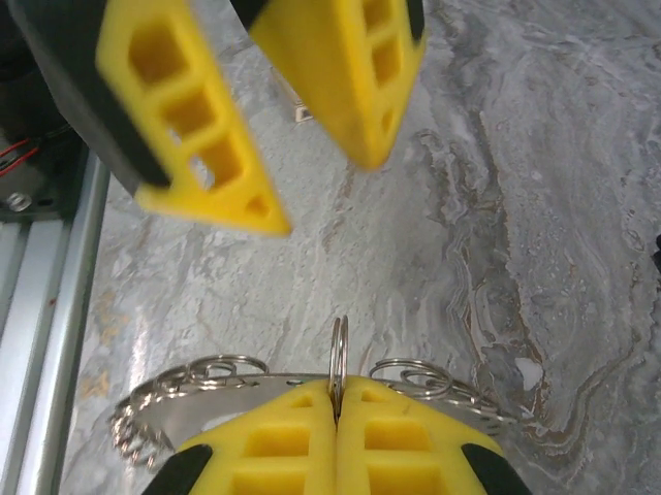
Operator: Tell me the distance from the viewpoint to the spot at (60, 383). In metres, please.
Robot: 0.249 m
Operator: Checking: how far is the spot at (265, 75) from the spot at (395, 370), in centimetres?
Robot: 30.3 cm
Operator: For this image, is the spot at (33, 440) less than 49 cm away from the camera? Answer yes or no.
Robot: yes
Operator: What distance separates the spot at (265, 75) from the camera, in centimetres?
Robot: 39.8 cm
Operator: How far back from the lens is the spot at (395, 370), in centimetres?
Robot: 26.7 cm
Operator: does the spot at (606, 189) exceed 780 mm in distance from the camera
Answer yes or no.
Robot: no
